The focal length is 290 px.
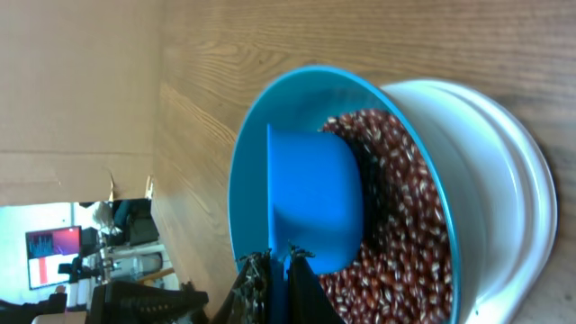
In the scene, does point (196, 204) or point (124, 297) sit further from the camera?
point (196, 204)

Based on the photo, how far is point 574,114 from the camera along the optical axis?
5.61 inches

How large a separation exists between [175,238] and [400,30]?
692 mm

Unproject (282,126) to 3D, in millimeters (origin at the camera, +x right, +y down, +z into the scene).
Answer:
(-2, -24, 206)

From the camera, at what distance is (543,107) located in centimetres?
15.1

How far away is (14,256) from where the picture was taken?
9.054 ft

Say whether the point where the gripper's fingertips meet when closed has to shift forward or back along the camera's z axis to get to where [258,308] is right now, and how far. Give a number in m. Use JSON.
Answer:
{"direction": "back", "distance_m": 0.036}

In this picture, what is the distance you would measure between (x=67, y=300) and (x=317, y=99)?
19.0cm

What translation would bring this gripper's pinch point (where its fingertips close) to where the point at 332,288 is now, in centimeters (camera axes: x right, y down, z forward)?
(3.2, 5.1, 10.0)

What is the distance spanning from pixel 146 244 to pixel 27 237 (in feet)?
4.503

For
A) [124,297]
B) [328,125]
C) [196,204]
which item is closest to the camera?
[328,125]

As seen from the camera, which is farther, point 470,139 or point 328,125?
point 328,125

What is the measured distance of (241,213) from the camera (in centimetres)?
21.7

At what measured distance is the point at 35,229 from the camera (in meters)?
2.744

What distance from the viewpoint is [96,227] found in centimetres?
352.9

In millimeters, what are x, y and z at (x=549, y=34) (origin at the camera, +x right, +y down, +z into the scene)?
(136, -65, 150)

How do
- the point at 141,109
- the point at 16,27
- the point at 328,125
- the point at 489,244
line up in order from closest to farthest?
the point at 489,244 < the point at 328,125 < the point at 16,27 < the point at 141,109

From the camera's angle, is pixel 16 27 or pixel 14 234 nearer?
pixel 16 27

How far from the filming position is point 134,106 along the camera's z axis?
2.764ft

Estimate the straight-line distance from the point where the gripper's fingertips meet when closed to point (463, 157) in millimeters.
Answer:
96

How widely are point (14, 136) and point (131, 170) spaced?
0.283 meters

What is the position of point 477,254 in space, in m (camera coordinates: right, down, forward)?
(0.073, 0.036, 0.111)

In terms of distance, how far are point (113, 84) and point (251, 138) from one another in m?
0.765

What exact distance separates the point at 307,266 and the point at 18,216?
3954 mm

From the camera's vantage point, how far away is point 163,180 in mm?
815

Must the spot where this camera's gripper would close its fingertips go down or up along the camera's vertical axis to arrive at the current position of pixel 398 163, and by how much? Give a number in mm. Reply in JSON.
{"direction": "up", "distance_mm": 33}

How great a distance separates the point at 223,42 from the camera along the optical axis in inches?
18.69
